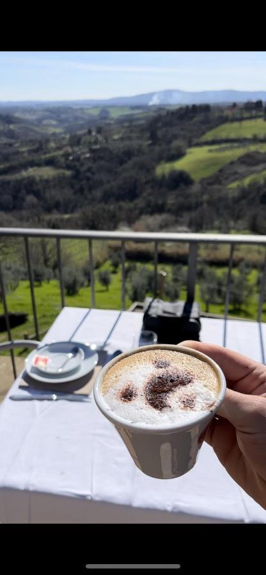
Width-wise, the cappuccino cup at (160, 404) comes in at 0.083 m.
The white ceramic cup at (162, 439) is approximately 0.082 m in width.
